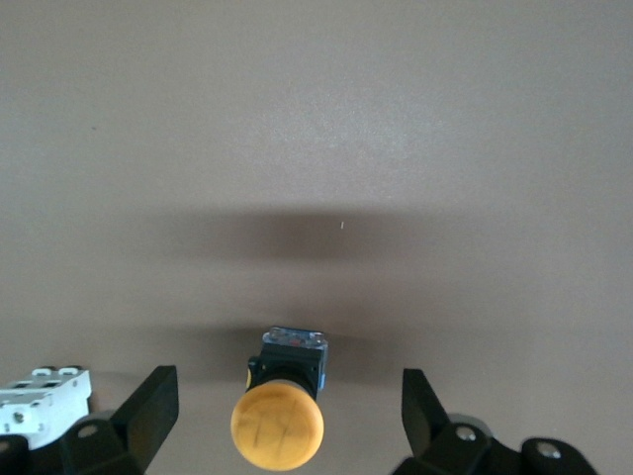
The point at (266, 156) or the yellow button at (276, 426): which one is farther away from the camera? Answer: the point at (266, 156)
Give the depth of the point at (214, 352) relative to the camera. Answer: approximately 9.3 inches
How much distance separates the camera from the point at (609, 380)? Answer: approximately 9.0 inches
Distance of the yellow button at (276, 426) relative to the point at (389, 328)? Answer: approximately 3.8 inches
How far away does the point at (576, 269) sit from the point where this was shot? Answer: approximately 8.7 inches
